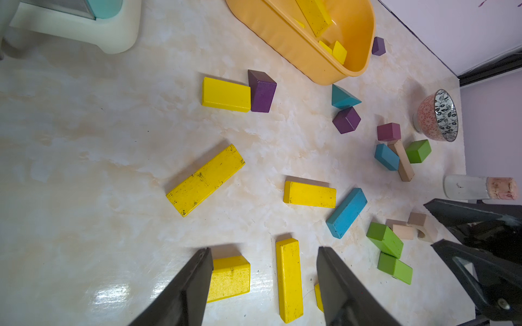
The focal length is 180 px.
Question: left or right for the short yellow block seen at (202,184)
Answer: left

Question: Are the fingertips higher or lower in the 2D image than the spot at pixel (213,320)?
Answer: higher

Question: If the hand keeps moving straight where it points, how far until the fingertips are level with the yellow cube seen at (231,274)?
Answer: 6 centimetres

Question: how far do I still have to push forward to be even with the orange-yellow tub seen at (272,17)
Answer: 22 centimetres

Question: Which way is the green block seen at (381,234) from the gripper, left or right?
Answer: right

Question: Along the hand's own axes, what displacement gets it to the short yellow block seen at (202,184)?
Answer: left: 7 centimetres, down: 3 centimetres and forward: 11 centimetres

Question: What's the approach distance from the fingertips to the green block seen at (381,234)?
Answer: 17 centimetres

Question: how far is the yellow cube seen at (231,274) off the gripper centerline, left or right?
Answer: left: 3 centimetres

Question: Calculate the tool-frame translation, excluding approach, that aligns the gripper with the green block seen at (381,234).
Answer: right: 21 centimetres and down: 17 centimetres

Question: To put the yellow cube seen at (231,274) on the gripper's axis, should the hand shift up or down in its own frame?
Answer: down

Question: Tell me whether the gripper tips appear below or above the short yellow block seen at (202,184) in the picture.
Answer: below

